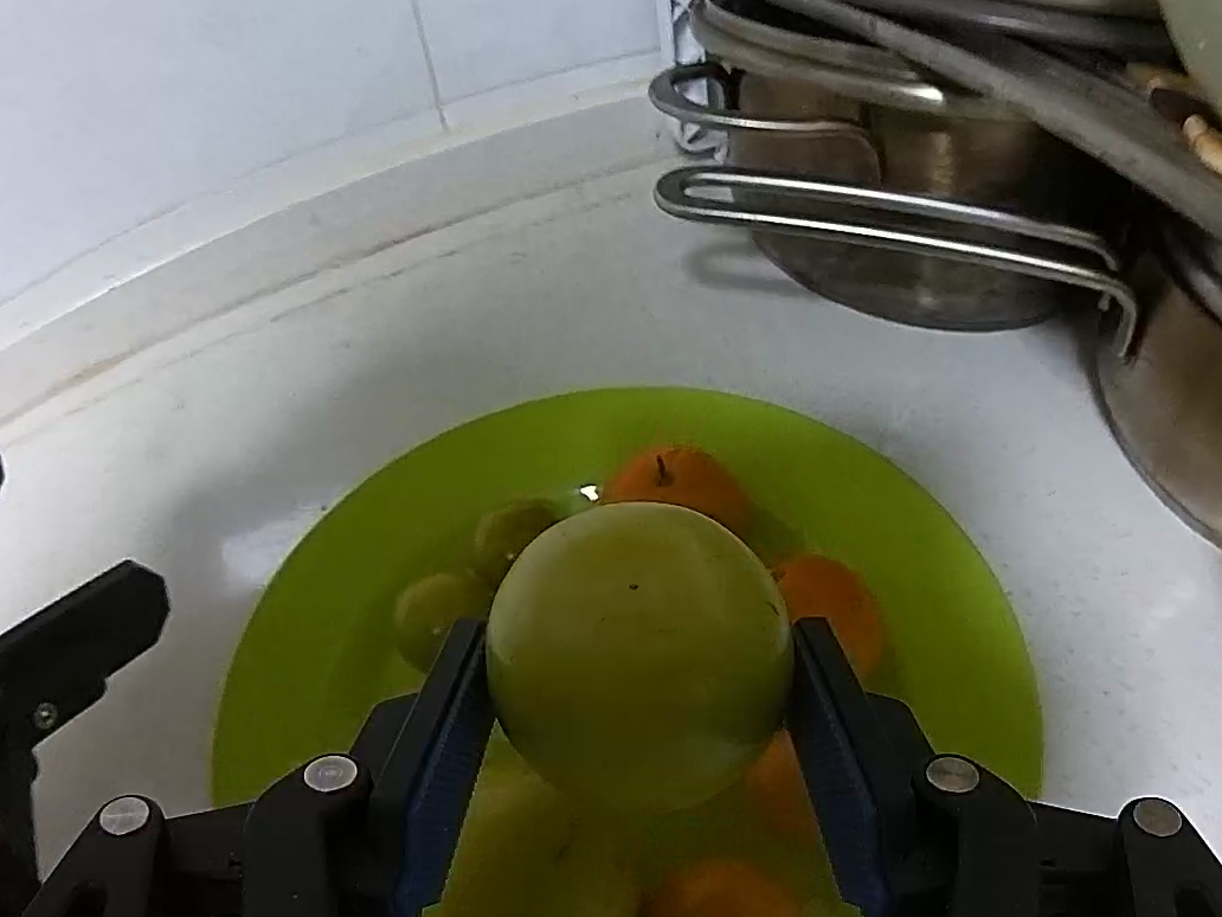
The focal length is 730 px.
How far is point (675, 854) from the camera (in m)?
0.158
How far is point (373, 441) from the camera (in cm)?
27.2
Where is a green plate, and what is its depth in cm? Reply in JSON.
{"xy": [855, 507], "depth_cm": 20.8}
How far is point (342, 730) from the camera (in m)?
0.183
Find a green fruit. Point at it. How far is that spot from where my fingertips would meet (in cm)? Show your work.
Where the fingertips would meet: pixel (645, 638), depth: about 12.9 cm
Green fruit: pixel (638, 635), depth: about 9.2 cm
Forward = object depth - fingertip depth = 9.2 - 12.9 = -3.7 cm
Right of the fingertips: about -0.1 cm
Down from the fingertips: about -1.1 cm
Straight-line distance = sqrt(forward^2 + right^2 + down^2) = sqrt((-3.7)^2 + (-0.1)^2 + (-1.1)^2) = 3.9 cm
